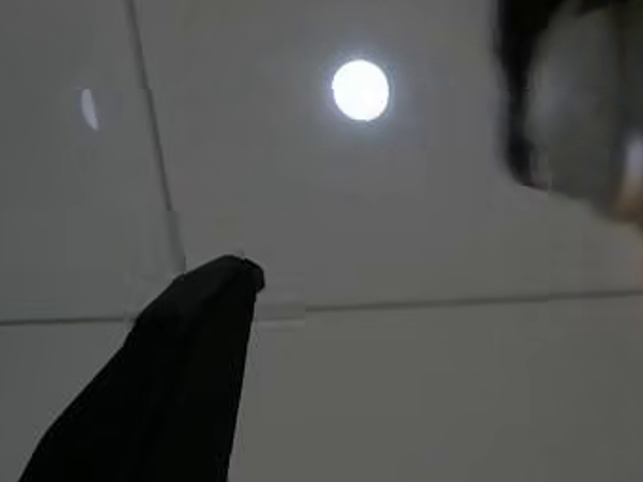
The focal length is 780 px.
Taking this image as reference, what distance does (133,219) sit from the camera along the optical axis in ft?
2.334

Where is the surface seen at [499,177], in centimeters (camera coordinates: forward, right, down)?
(63.6, 15.1, -5.4)

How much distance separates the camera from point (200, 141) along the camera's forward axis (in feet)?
2.201

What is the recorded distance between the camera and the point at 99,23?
0.645 m

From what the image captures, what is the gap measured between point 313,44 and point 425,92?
0.099 metres

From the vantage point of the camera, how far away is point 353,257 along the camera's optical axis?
690 millimetres

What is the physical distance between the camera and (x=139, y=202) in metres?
0.704

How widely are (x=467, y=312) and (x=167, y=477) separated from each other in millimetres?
632

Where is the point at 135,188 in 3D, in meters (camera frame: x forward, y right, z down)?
(0.699, -0.161, -0.048)

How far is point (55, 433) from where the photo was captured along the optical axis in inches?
3.15

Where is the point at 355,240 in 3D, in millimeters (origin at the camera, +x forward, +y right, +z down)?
(683, 31, -2)

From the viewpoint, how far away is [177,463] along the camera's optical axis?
0.082 m

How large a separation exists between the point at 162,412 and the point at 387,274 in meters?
0.617

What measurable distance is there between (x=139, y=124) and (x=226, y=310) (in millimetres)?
604

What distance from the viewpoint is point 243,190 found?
68.2 centimetres

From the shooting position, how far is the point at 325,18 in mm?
612
